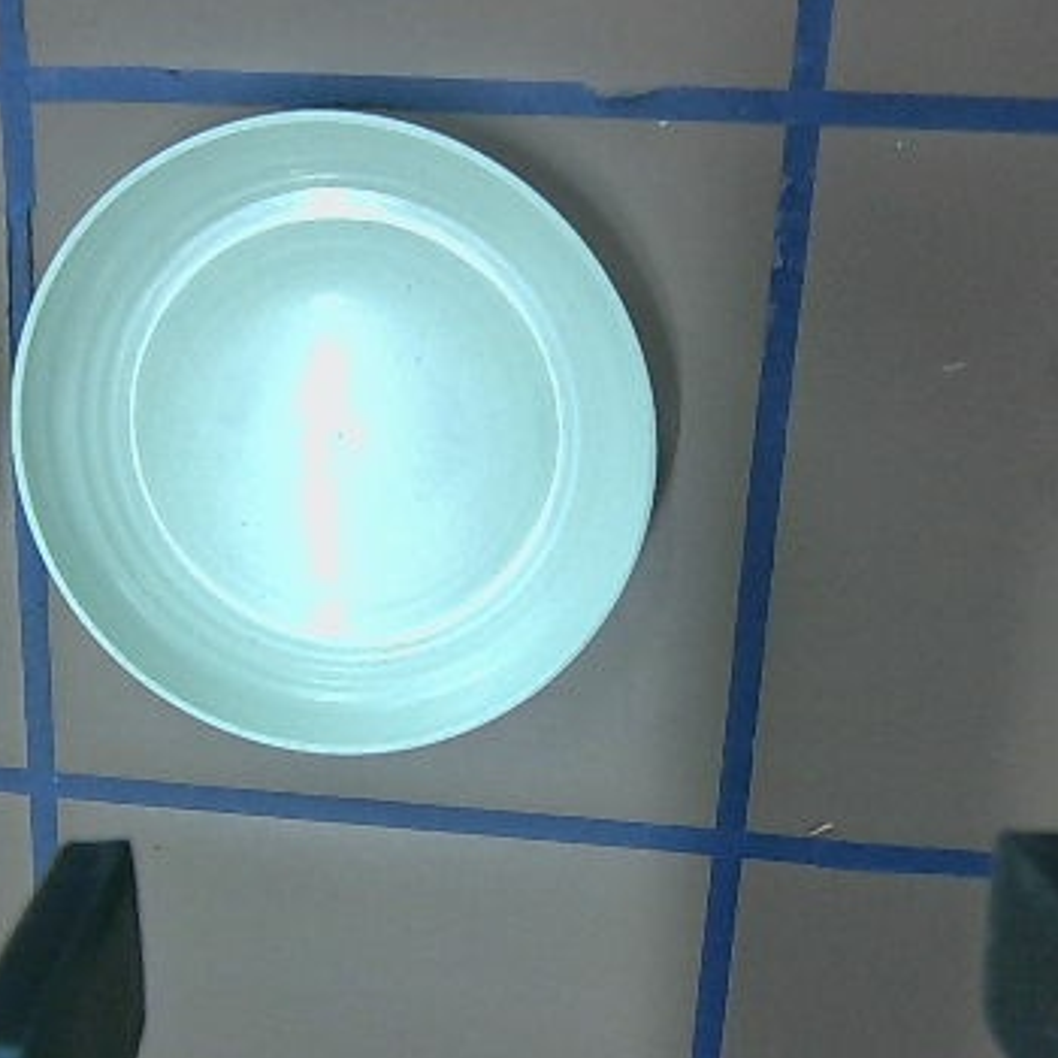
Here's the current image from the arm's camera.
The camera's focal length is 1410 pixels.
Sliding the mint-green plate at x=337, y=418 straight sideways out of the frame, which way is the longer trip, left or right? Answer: right
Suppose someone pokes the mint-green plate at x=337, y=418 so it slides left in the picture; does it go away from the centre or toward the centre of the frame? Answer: away from the centre
